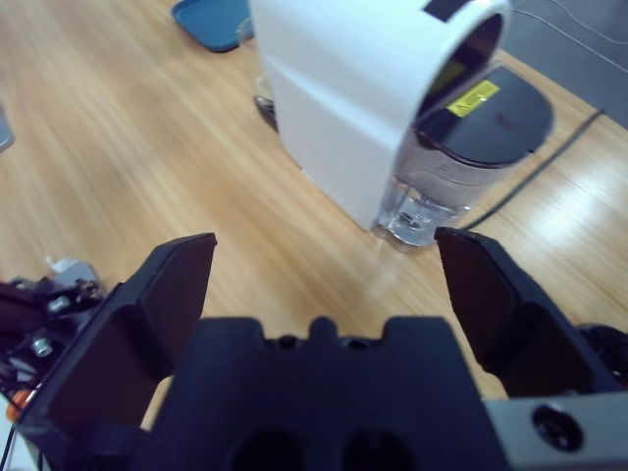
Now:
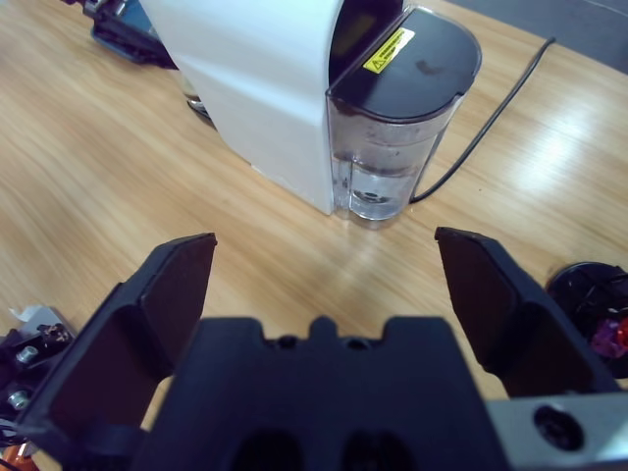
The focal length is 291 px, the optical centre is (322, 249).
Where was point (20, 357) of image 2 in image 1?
[51, 306]
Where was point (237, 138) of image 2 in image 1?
[297, 143]
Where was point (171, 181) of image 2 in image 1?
[223, 168]
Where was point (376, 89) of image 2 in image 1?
[456, 131]
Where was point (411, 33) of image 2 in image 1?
[496, 88]
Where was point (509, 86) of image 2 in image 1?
[555, 146]
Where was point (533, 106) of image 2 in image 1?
[573, 168]
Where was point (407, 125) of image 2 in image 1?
[479, 168]
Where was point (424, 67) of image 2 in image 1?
[502, 120]
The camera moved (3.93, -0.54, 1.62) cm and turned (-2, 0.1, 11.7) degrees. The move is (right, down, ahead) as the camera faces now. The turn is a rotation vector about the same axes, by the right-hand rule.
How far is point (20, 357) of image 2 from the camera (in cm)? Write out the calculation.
Match in image 1: (51, 306)
Lens distortion: too large to triangulate
Estimated depth ≈ 26.3 cm
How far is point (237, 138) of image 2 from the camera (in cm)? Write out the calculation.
Match in image 1: (297, 143)
Lens distortion: small
With the camera's turn undone = (297, 143) rotated by (2, -0.1, -11.7) degrees = (274, 139)
Parallax in x = 274 - 237 = 37 px
Pixels from centre = 274 - 322 = -48 px
Depth = (focal length · move right - pixels from centre · move ahead) / parallax = (291 · 3.93 - (-48) · 1.62) / 37 = (1143.63 - (-77.76)) / 37 = 1221.39 / 37 = 33.0 cm
